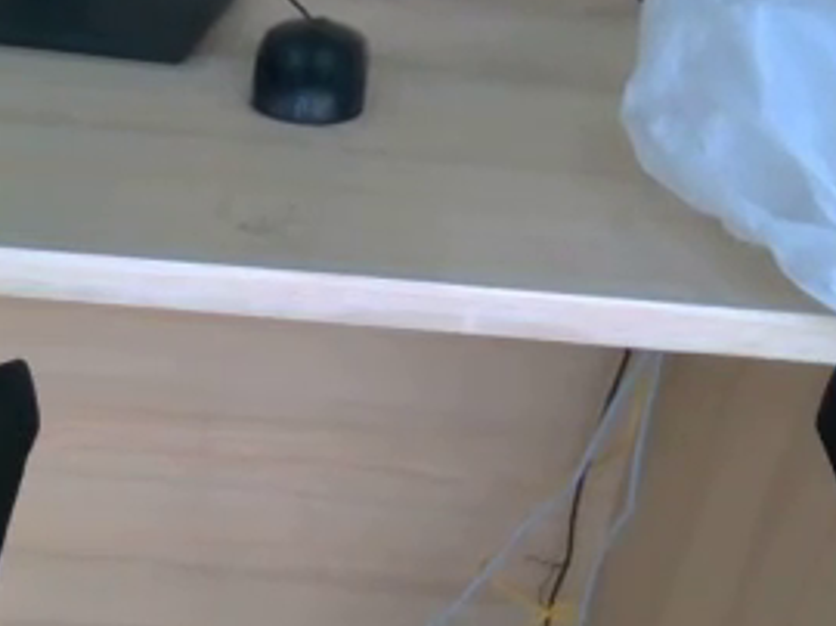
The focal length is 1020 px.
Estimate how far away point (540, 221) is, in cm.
39.0
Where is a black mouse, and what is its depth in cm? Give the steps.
Position in the image: (311, 75)
Opposite edges: (259, 65), (366, 78)
Size in the image = sqrt((366 - 259)**2 + (78 - 65)**2) = 108 px
Real size ~ 4.7 cm
Distance = focal length * real size / size in the image = 1020 * 4.7 / 108 = 44.4 cm
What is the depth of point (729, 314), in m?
0.35
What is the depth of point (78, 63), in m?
0.48
